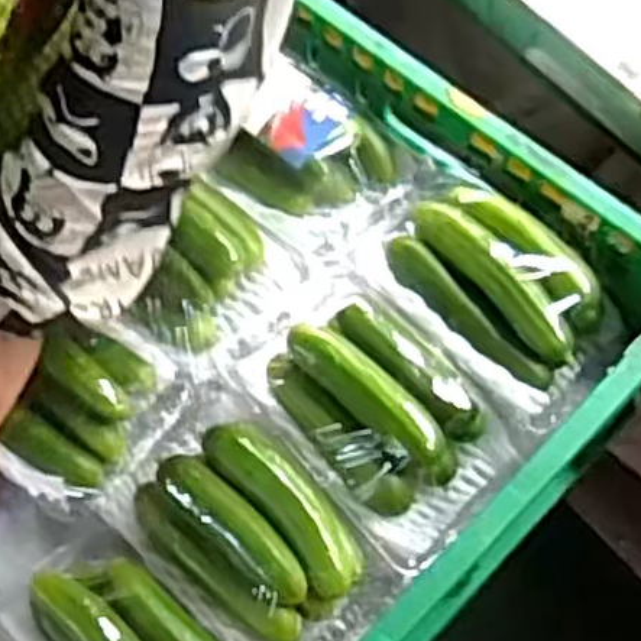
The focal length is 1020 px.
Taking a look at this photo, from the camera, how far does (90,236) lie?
0.560 metres

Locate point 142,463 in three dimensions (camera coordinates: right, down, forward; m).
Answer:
(-0.111, 0.090, 0.621)

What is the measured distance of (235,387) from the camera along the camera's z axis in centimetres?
62.9

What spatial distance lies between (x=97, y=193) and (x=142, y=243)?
69 mm

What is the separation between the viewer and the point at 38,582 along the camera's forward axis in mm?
538

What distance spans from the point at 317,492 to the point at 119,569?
12.4 centimetres

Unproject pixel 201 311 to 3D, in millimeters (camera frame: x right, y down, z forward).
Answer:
(-76, -4, 648)

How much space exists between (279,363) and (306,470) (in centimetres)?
6.7

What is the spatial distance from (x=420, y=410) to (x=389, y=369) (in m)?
0.033

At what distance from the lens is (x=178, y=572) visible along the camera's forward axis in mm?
588

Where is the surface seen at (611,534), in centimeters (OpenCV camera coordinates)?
(33.2, 24.7, 116.1)

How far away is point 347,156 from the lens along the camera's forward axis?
27.46 inches

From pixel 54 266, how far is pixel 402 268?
22.1 cm

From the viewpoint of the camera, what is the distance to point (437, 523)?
600mm

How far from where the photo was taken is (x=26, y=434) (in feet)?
2.005

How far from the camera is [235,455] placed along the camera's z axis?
581 millimetres

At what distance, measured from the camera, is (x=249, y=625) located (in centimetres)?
56.7
